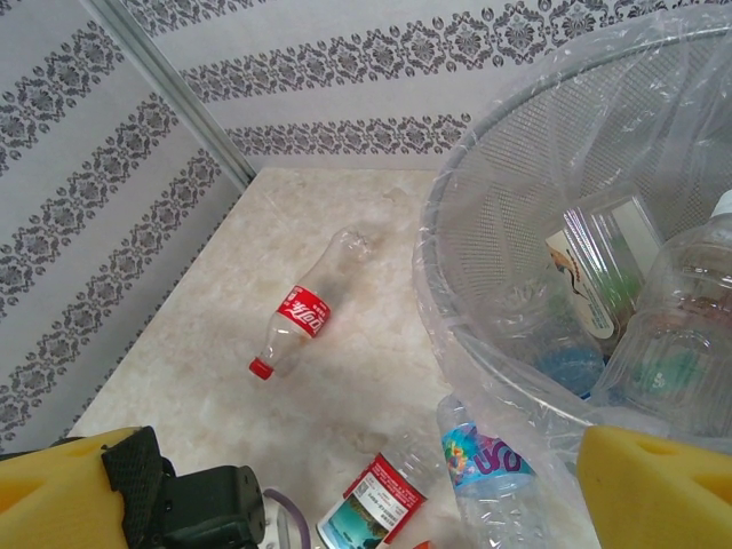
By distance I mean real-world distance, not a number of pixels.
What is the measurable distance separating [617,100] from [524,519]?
32.4cm

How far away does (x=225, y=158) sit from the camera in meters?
0.951

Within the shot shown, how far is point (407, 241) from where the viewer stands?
0.661m

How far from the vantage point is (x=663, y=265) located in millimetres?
246

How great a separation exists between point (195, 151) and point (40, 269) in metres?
0.354

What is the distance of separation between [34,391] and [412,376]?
0.641m

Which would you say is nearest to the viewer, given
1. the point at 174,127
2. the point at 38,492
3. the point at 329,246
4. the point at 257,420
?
the point at 38,492

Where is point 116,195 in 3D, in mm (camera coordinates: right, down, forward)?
(-445, -150, 795)

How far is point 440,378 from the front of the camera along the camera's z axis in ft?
1.693

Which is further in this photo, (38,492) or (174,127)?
(174,127)

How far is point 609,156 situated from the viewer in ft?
1.109

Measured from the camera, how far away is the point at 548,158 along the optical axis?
33.3 centimetres

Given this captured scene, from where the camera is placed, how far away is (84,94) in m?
0.726

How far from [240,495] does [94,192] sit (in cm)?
66.2

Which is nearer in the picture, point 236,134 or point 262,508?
point 262,508

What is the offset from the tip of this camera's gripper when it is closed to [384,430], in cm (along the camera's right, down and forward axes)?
(2.0, 13.5, 41.4)

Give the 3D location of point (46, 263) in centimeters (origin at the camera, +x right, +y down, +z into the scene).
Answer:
(-51.9, -2.6, 72.3)

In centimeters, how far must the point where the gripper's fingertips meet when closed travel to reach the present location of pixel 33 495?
5.7

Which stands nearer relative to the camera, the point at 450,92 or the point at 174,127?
the point at 450,92

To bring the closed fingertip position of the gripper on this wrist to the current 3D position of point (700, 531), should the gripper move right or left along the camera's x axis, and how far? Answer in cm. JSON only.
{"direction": "right", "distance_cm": 4.5}

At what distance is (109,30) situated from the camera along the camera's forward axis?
742 millimetres

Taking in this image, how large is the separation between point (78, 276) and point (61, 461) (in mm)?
819

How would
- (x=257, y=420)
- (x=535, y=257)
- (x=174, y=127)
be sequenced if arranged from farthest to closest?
(x=174, y=127) > (x=257, y=420) > (x=535, y=257)

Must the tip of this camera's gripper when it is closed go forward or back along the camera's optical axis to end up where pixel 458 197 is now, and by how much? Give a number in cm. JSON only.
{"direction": "forward", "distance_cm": 19.5}

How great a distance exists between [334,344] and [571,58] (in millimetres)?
429

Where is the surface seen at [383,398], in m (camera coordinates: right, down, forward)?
(0.021, 0.140, 0.530)

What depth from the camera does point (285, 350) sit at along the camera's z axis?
1.984 ft
